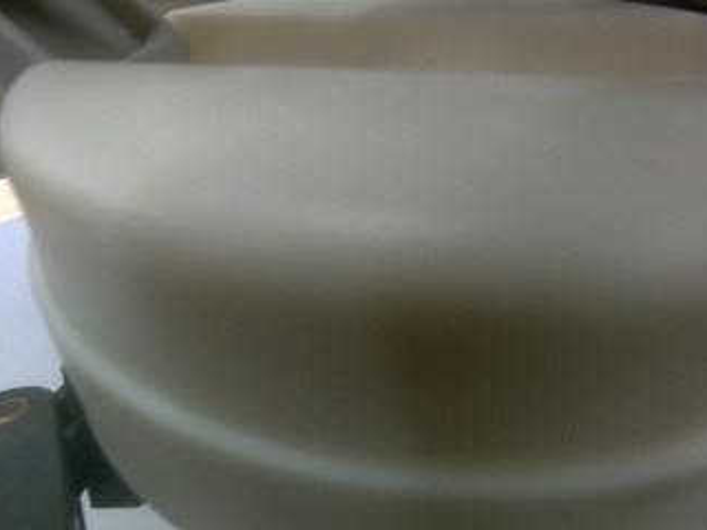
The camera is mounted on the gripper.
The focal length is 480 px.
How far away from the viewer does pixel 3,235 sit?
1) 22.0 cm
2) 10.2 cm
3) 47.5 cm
1
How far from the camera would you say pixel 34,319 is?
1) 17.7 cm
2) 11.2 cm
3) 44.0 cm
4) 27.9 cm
1
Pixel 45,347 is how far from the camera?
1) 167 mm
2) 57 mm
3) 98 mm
1
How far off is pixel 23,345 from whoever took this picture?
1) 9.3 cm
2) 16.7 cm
2
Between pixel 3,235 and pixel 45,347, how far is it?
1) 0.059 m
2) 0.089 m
2
